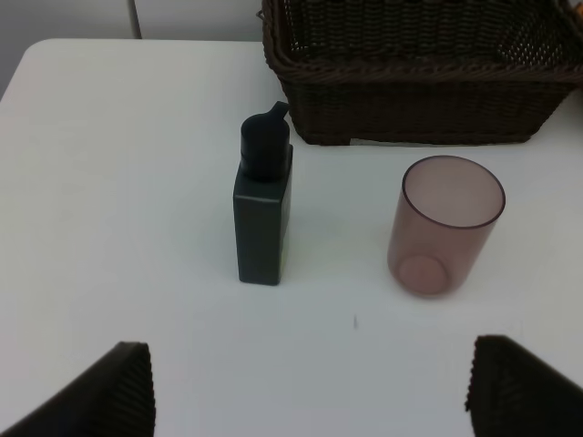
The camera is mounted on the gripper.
Of the two, the pump bottle @ (x=263, y=210) and point (x=44, y=27), the one nearest the camera is the pump bottle @ (x=263, y=210).
Depth comparison of point (x=297, y=40) and point (x=566, y=293): the farther is point (x=297, y=40).
Looking at the dark basket @ (x=411, y=109) and point (x=250, y=177), the camera sits closer to point (x=250, y=177).
Measured point to point, the dark basket @ (x=411, y=109) and the pump bottle @ (x=263, y=210) are 8 in apart.
Relative to the camera, point (x=48, y=213) sits at a depth of 19 in.
Along the optical axis, point (x=209, y=94) lies beyond point (x=261, y=243) by 8 in.
distance from point (x=297, y=40) to point (x=261, y=243) is roughly 13 in
